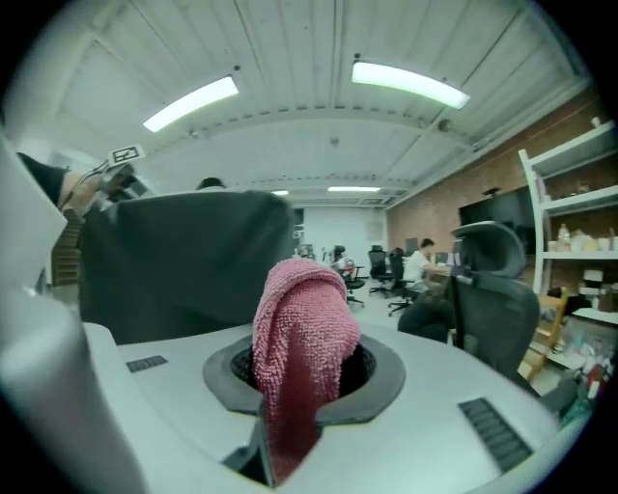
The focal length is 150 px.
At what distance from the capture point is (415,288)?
181.8cm

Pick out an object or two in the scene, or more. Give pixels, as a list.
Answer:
- pink cloth (301, 346)

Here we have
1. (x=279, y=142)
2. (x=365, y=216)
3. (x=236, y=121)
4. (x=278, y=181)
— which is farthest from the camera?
(x=365, y=216)

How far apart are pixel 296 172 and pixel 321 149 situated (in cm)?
99.8

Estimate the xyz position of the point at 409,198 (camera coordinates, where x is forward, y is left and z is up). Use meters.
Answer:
(3.528, -2.921, 1.333)

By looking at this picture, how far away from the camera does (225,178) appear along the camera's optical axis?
3.31m

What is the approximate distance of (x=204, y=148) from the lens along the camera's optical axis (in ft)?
6.75

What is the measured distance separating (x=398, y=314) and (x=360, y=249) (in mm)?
2856

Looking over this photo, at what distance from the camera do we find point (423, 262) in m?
1.86

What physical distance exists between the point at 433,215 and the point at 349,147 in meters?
2.38

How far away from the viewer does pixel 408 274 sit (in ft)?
6.49

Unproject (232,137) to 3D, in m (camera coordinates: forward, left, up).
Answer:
(1.949, 1.231, 1.794)

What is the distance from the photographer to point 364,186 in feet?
10.61

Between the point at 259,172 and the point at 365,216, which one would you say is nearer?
the point at 259,172

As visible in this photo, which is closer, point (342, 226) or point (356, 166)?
point (356, 166)

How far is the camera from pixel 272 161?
2.81 m

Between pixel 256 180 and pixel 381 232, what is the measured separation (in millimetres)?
4261

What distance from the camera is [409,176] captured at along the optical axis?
3.06 meters
